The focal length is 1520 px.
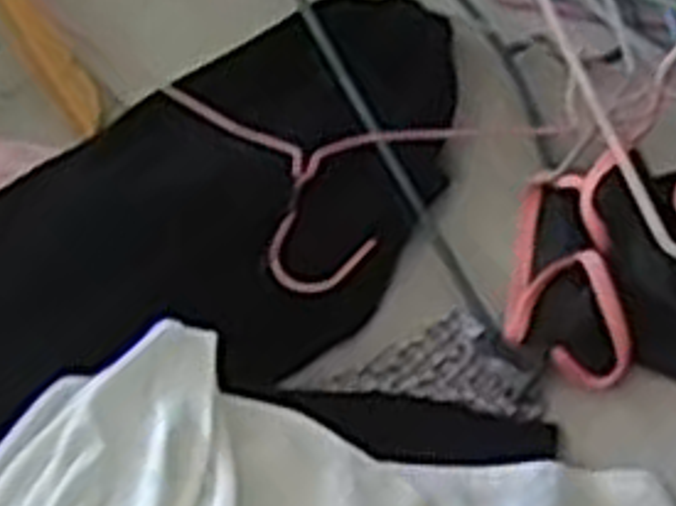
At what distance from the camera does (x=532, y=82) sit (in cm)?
90.7

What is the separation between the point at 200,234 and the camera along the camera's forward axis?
2.861 feet

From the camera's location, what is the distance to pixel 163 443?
28.58 inches

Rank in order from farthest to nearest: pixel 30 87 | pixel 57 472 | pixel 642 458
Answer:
1. pixel 30 87
2. pixel 642 458
3. pixel 57 472

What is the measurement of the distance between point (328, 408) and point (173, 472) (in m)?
0.123

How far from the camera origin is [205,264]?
0.869 metres

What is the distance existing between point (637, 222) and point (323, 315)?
184 mm

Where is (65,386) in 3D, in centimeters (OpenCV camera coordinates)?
(-13.1, 6.5, 74.0)

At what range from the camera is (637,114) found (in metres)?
0.885

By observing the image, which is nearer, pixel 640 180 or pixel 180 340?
pixel 180 340

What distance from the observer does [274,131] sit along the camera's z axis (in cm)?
88.0

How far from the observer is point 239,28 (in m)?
0.932

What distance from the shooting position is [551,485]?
77.9 cm

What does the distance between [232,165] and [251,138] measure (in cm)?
1.9

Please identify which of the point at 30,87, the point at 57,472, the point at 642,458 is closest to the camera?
the point at 57,472

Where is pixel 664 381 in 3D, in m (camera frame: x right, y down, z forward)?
(0.181, 0.071, 0.829)

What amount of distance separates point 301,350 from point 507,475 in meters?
0.145

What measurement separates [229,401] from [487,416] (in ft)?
0.485

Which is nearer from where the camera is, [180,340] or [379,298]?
[180,340]

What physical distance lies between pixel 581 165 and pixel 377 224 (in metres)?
0.123

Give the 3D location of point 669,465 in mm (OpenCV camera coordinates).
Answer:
(180, 115, 810)

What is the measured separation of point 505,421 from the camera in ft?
2.693
